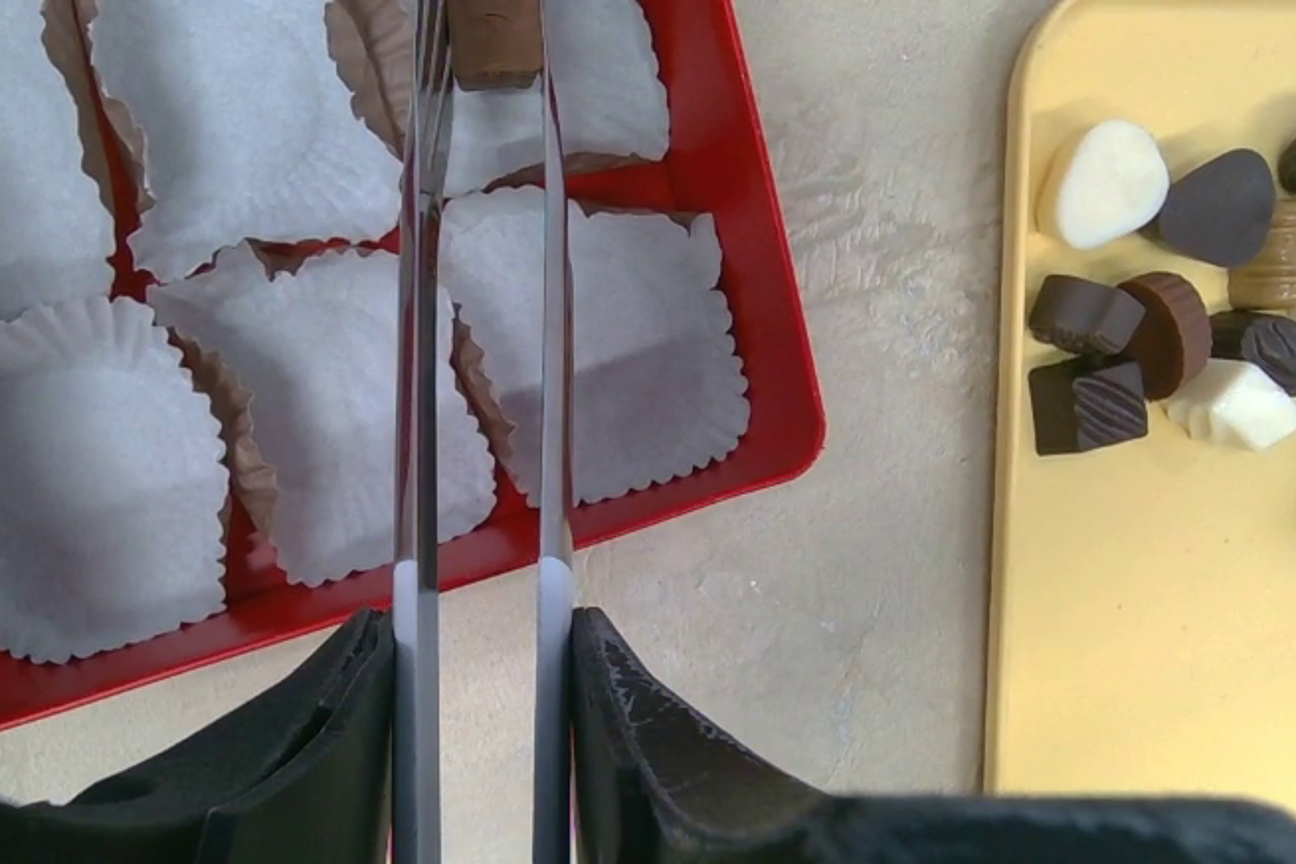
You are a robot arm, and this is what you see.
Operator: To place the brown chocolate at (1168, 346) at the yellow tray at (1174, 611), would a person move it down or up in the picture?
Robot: Down
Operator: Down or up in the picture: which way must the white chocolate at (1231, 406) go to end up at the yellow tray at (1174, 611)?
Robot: Down
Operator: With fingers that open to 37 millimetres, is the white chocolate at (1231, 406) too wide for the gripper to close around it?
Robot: No
